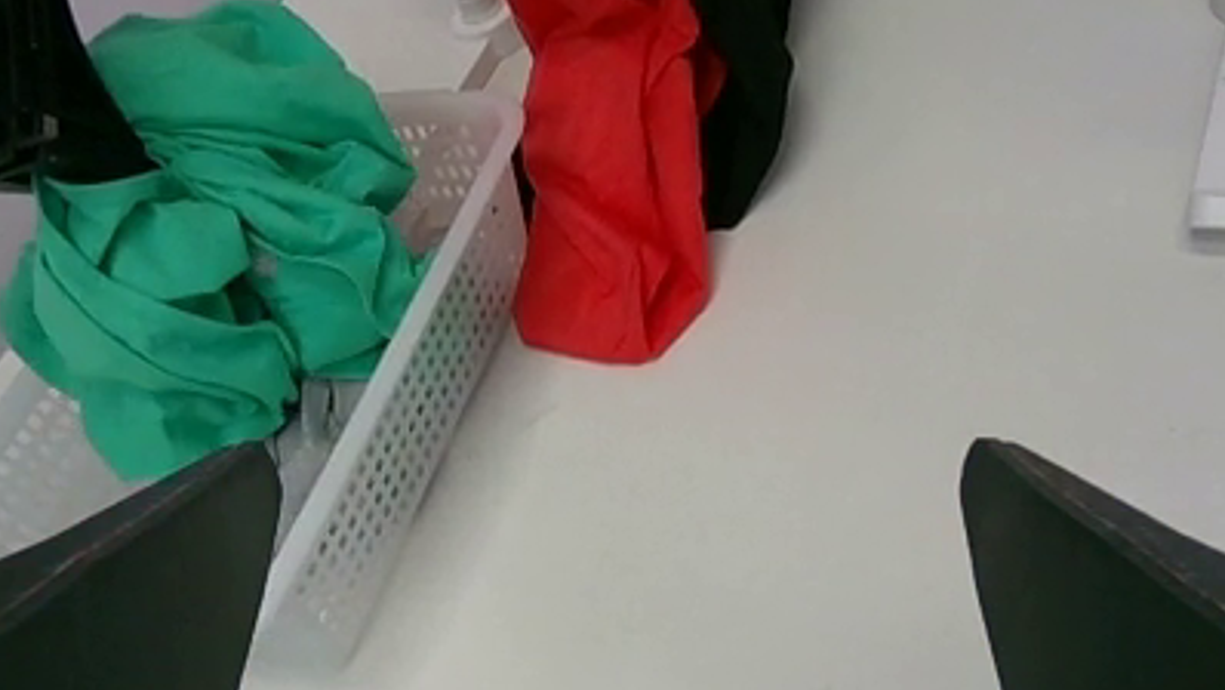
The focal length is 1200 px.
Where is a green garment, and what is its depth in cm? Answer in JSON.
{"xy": [180, 291], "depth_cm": 55.2}
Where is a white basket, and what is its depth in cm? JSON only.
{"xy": [29, 475], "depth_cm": 68.0}
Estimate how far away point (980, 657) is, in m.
0.48
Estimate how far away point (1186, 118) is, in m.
0.61
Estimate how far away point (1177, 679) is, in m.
0.09
